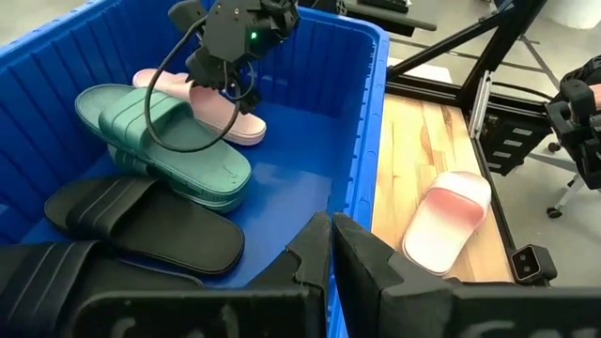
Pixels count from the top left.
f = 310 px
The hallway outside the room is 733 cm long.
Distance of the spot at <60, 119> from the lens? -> about 41.2 centimetres
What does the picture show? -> A robot workspace with a blue bin holding green, black and pink slide sandals, next to a wooden surface with another pink slide on it.
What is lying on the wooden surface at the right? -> A pink slide sandal
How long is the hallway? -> The hallway is 733 cm long.
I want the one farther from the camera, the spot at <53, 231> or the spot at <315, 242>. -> the spot at <53, 231>
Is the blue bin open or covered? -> The blue bin is open at the top.
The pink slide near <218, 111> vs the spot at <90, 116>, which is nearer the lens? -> the spot at <90, 116>
